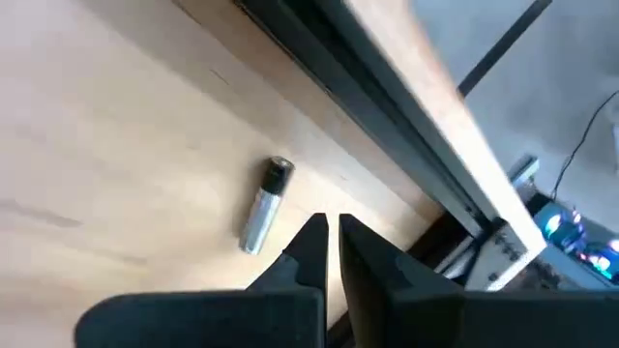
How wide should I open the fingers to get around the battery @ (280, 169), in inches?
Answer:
Roughly 0.4 in
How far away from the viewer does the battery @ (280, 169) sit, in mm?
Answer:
Roughly 126 mm
